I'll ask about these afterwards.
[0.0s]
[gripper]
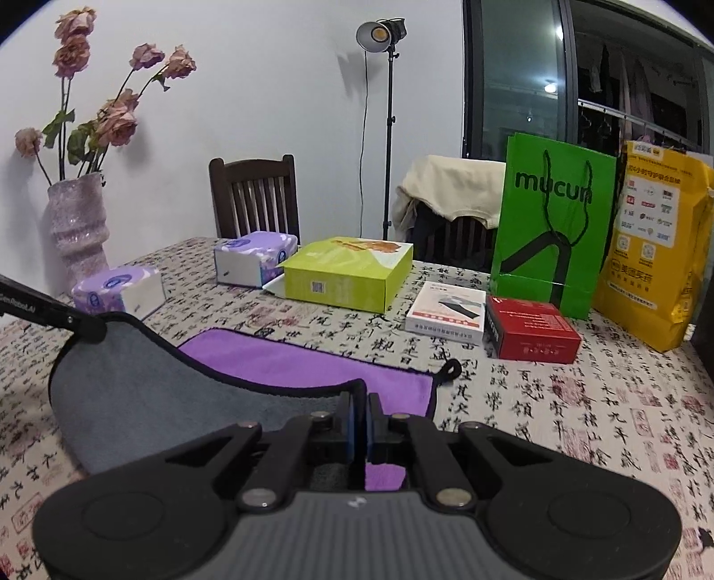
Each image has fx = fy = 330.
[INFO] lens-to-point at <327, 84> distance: 129 cm
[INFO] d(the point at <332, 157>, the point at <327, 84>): 39 cm
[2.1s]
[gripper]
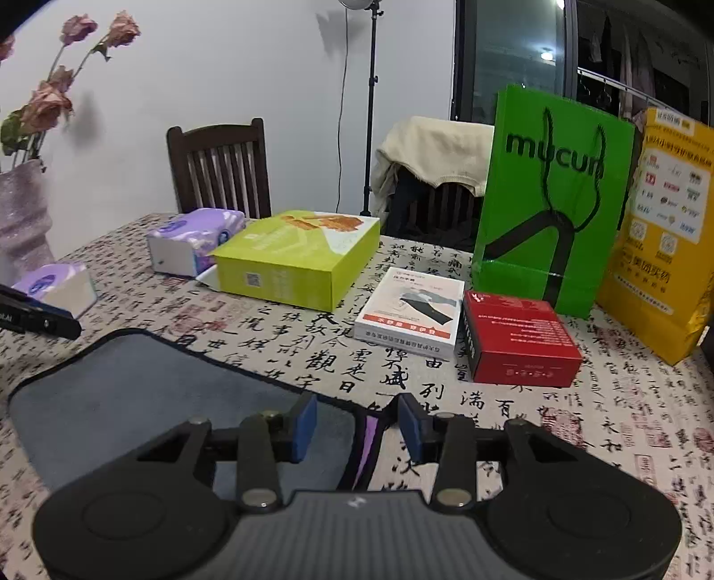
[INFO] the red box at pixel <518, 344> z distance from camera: 27 cm
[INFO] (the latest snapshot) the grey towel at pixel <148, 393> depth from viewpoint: 23 cm
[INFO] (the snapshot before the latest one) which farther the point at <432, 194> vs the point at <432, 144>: The point at <432, 144>
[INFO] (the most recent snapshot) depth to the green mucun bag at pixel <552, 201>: 32 cm
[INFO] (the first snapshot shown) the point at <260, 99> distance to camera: 96 cm
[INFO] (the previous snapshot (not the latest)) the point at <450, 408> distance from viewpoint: 28 cm
